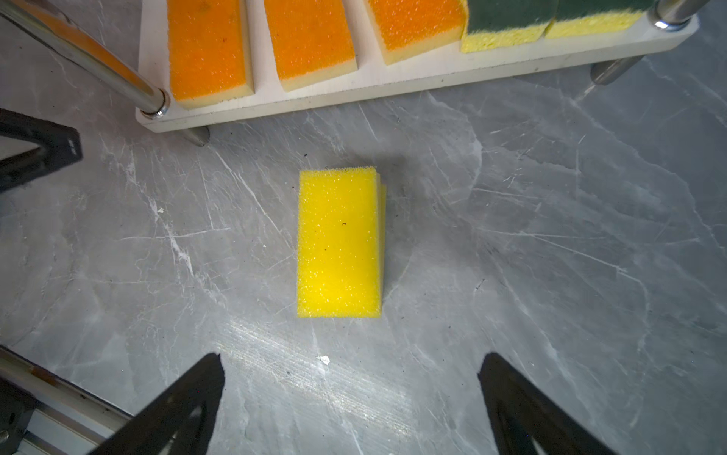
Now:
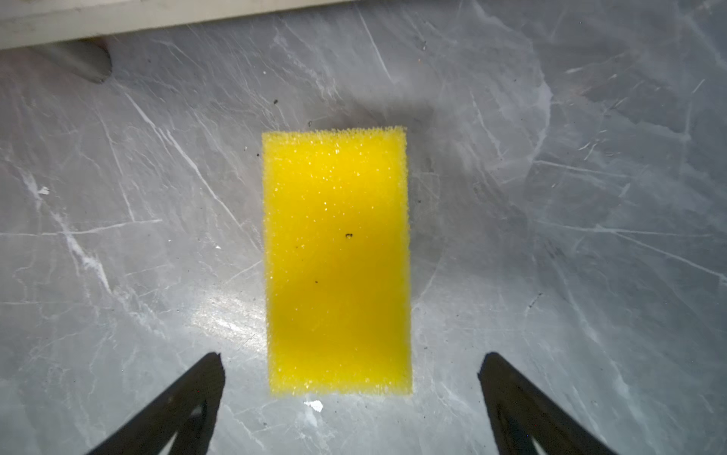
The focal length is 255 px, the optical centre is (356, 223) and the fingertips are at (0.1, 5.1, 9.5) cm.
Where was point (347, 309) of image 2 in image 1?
[342, 266]
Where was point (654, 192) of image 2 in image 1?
[559, 208]
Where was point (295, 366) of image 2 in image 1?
[311, 300]
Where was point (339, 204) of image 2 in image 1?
[339, 207]
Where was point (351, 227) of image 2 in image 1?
[346, 219]
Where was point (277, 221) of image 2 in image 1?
[305, 216]
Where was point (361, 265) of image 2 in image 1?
[351, 241]
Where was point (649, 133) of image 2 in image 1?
[551, 169]
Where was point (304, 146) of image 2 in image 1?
[321, 177]
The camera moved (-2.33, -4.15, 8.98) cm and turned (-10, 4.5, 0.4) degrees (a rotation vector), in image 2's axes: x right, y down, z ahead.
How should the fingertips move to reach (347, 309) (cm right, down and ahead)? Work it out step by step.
In image 1: (342, 266)
Lens distortion: small
Without the rotation = (342, 266) rotated by (10, -4.5, -0.4) degrees = (322, 221)
Parallax in y = 221 - 309 = -88 px
Pixels from centre = 221 - 223 = -2 px
Depth = (focal length * move down - pixels from centre * move ahead) / parallax = (255 * (-4.15) - (-2) * 8.98) / (-88) = (-1058.25 - (-17.96)) / (-88) = -1040.29 / (-88) = 11.8 cm
Right of the camera ≈ -0.4 cm
Down from the camera ≈ 3.7 cm
From the fingertips = (right, down, depth) - fingertips = (-0.4, 3.7, 11.8) - (0.1, 5.1, 9.5) = (-0.5, -1.4, 2.3) cm
Between the fingers? no
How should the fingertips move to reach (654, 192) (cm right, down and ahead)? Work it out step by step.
In image 1: (559, 208)
Lens distortion: small
Without the rotation = (559, 208) rotated by (10, -4.5, -0.4) degrees = (532, 163)
Parallax in x = 532 - 654 = -122 px
Pixels from centre = 532 - 356 = 176 px
Depth = (focal length * move right - pixels from centre * move ahead) / parallax = (255 * (-2.33) - 176 * 8.98) / (-122) = (-594.15 - 1580.48) / (-122) = -2174.63 / (-122) = 17.8 cm
Right of the camera ≈ 20.9 cm
Down from the camera ≈ -2.0 cm
From the fingertips = (right, down, depth) - fingertips = (20.9, -2.0, 17.8) - (0.1, 5.1, 9.5) = (20.8, -7.1, 8.3) cm
Between the fingers? no
